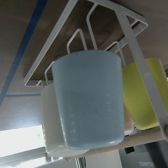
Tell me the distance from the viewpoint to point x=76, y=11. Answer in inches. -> About 8.2 in
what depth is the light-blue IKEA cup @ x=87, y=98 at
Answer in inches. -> About 5.7 in
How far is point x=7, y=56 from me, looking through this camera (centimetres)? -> About 26.3 cm
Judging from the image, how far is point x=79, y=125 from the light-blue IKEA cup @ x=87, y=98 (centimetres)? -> About 2.4 cm
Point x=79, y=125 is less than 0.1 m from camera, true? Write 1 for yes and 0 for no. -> 0
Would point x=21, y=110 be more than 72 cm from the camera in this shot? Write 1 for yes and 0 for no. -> 0
